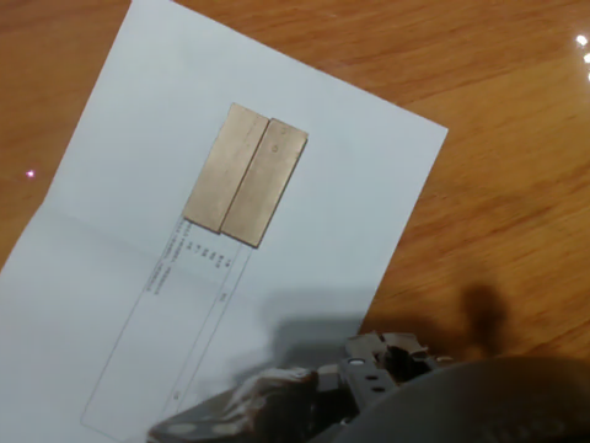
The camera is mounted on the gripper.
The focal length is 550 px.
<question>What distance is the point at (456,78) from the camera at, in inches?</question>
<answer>13.8in</answer>
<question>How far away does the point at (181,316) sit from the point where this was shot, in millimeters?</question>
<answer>343mm</answer>
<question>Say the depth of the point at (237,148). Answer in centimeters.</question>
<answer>33.4cm</answer>
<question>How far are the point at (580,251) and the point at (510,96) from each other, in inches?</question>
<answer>4.2in</answer>
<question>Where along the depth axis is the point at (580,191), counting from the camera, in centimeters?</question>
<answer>35.2cm</answer>
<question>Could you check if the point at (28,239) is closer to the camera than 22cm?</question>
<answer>no</answer>
